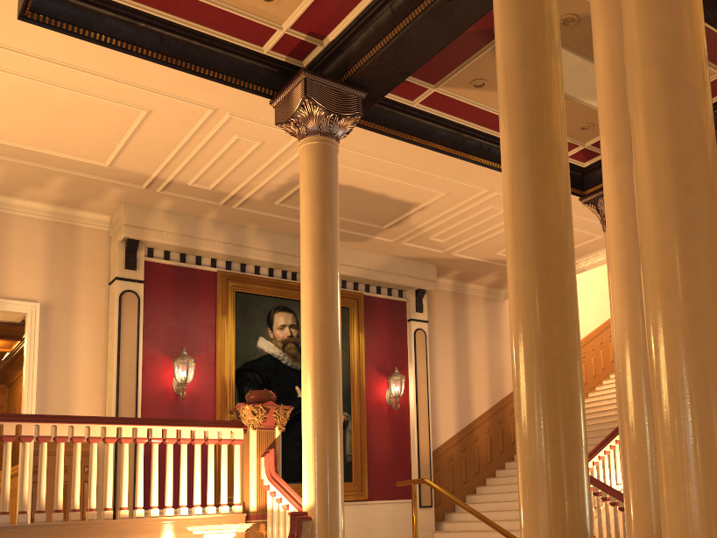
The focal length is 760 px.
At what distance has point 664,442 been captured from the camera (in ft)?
9.34

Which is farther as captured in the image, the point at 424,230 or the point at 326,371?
the point at 424,230

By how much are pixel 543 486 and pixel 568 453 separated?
196mm

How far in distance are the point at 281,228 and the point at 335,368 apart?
218 inches

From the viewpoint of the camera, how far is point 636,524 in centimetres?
382

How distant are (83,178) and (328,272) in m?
4.73

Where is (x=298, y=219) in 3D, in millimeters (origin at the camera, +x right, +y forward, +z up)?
(-862, 11525, 689)

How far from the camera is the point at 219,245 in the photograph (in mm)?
11481

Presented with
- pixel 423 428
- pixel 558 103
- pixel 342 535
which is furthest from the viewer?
pixel 423 428

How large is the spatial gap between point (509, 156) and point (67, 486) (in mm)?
8249

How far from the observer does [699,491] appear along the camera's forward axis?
8.83 ft

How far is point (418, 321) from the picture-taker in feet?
43.9

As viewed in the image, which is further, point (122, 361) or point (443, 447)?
point (443, 447)

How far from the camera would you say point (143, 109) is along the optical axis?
339 inches

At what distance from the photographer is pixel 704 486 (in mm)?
2688

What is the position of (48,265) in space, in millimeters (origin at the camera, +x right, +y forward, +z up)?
(-4073, 10779, 0)

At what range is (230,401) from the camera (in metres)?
11.2

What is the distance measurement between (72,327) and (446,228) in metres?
5.47

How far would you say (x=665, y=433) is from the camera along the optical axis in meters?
2.85

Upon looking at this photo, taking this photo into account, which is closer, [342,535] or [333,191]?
[342,535]

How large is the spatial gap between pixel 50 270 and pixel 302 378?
18.2 feet

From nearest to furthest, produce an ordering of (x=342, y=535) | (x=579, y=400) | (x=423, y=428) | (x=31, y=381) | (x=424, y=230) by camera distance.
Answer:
(x=579, y=400) < (x=342, y=535) < (x=31, y=381) < (x=424, y=230) < (x=423, y=428)

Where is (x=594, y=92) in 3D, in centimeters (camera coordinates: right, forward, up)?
(241, 801, 181)
